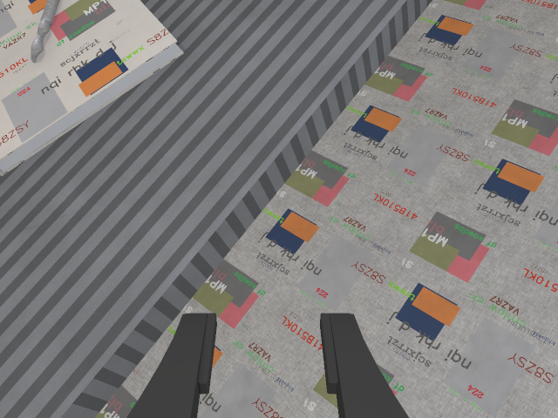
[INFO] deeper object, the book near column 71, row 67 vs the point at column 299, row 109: book near column 71, row 67
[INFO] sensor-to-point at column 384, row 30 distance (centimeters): 35.0
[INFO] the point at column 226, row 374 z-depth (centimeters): 119.9
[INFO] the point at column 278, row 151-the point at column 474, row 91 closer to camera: point at column 278, row 151
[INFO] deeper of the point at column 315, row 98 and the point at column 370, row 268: point at column 370, row 268
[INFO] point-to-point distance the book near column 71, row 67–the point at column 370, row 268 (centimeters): 95.6
